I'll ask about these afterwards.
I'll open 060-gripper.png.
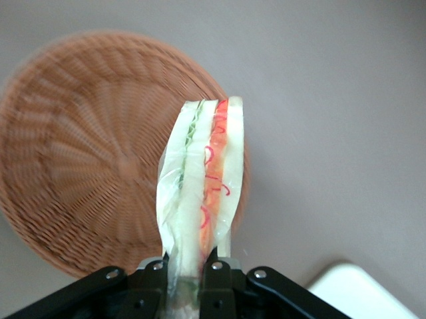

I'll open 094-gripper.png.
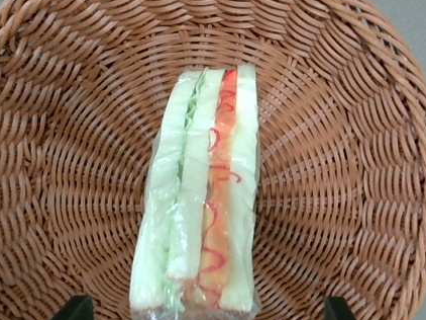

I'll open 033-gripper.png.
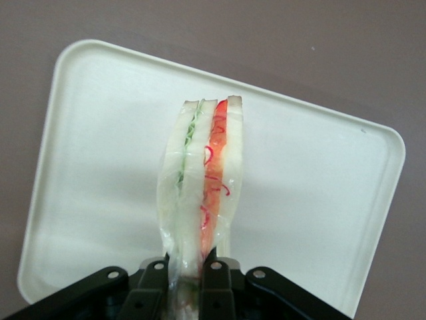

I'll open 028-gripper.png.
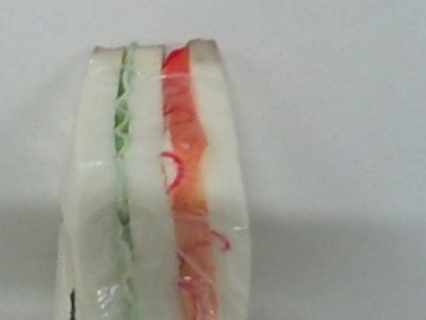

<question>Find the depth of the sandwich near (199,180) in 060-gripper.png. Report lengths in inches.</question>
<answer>5.5</answer>
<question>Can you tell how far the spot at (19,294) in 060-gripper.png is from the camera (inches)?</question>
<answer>15.2</answer>
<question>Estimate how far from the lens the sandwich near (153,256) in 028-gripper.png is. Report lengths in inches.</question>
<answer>6.2</answer>
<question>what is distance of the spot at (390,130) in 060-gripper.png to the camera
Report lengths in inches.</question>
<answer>12.9</answer>
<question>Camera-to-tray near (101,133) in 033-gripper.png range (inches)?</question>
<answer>9.9</answer>
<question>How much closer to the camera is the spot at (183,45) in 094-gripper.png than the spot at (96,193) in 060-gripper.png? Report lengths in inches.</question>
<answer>3.3</answer>
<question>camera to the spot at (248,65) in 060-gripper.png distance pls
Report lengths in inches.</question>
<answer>12.4</answer>
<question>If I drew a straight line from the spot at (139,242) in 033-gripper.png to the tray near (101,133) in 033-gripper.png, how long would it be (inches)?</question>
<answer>4.7</answer>
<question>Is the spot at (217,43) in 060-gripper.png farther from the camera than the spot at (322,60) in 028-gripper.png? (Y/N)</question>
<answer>Y.</answer>
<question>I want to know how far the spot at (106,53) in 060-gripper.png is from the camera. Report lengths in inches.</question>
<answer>10.8</answer>
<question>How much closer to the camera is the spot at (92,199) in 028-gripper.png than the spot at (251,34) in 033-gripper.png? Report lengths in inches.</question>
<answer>4.0</answer>
